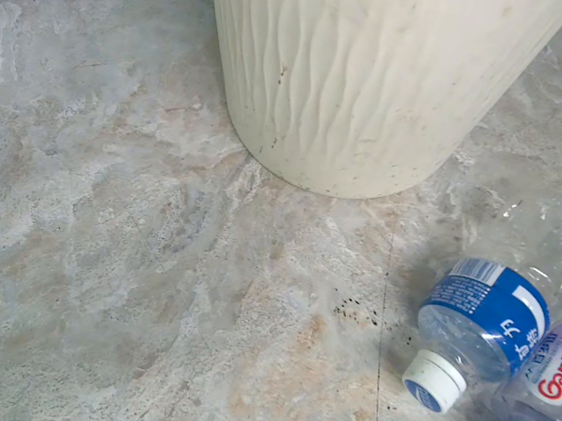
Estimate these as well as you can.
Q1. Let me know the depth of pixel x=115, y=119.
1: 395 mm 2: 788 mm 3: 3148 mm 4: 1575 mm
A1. 1

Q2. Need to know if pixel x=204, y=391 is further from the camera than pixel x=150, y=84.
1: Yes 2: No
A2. 2

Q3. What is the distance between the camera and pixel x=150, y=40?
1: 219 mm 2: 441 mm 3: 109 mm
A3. 2

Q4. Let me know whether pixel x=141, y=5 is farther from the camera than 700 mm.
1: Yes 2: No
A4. 2

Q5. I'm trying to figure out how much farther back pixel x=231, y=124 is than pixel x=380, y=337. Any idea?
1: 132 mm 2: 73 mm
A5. 2

